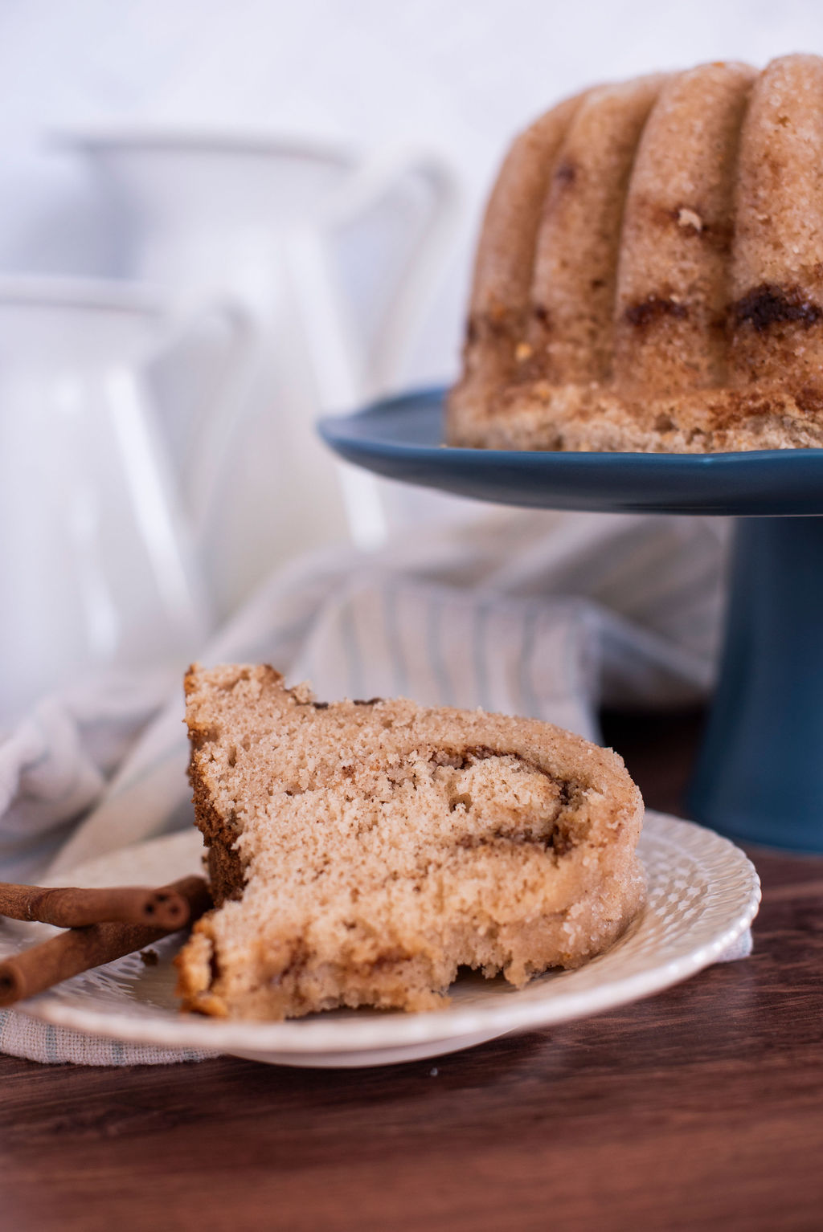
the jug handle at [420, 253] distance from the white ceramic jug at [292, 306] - 57 mm
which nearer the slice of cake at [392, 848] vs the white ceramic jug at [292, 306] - the slice of cake
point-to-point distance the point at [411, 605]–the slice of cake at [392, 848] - 194 mm
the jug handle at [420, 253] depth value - 655 mm
